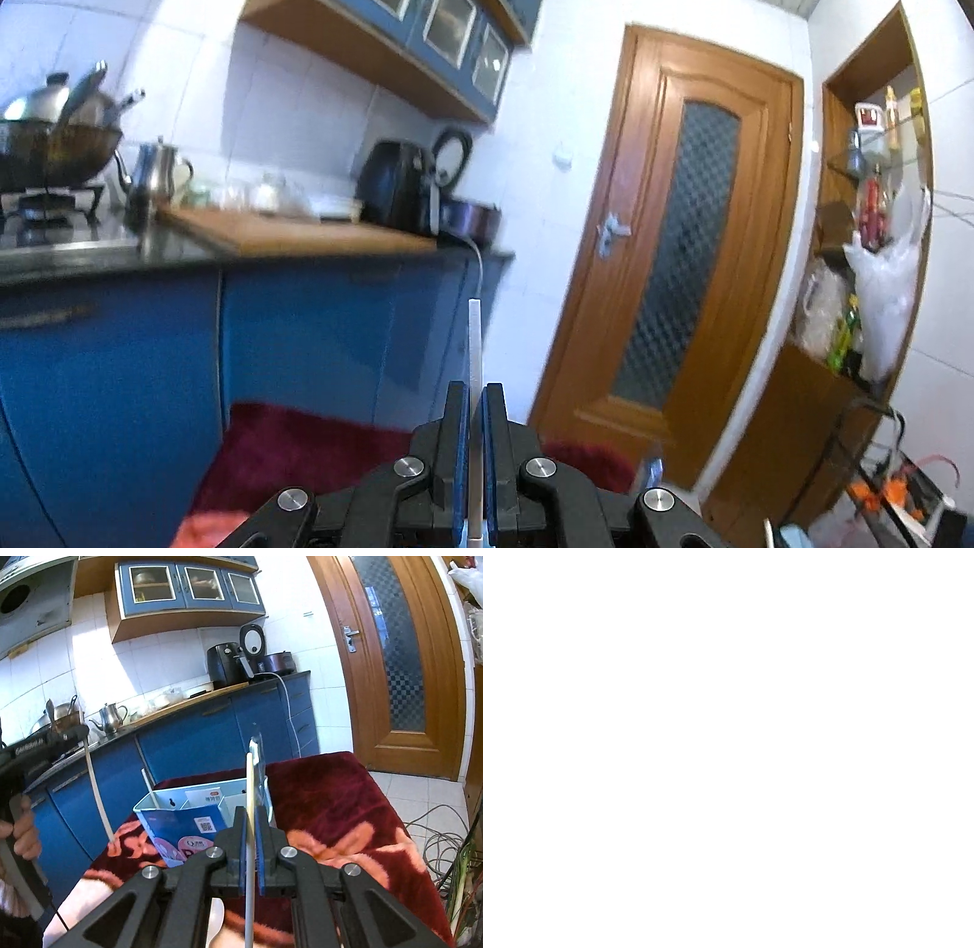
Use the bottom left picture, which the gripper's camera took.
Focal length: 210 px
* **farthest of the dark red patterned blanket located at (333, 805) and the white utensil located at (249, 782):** The dark red patterned blanket.
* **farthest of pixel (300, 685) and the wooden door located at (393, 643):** Pixel (300, 685).
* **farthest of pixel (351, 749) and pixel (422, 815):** Pixel (351, 749).
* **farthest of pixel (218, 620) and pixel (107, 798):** Pixel (218, 620).
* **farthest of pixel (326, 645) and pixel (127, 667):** Pixel (326, 645).
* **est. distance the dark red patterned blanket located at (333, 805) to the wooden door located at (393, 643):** 1202 millimeters.
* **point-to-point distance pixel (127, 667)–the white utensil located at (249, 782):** 1253 millimeters.
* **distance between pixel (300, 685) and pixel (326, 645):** 355 millimeters.
